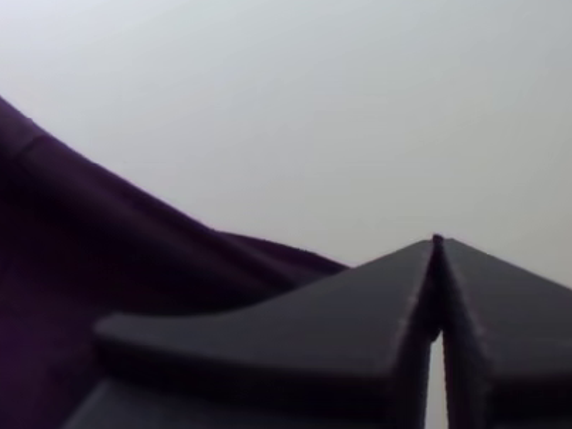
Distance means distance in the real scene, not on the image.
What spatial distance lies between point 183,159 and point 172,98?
8.3 cm

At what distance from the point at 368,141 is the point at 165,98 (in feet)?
0.934

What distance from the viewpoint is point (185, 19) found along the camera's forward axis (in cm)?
64.6

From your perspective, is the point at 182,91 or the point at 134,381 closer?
the point at 134,381

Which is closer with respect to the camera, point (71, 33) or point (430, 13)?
point (71, 33)

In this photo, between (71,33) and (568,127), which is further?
(568,127)

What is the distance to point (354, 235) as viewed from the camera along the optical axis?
64.3 cm

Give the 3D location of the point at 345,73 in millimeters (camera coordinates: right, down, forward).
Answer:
(81, -198, 663)

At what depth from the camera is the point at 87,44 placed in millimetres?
625

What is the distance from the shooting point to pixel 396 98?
66.8 cm

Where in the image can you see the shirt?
[16, 213]

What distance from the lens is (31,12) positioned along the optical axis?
0.618 m

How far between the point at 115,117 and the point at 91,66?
0.277 ft

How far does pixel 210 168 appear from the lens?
629 mm

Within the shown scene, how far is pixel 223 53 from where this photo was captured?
646 mm

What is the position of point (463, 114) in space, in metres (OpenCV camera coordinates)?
(0.262, -0.148, 0.680)

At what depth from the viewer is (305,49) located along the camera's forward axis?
66.1cm

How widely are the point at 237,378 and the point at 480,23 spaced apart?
79.8 cm
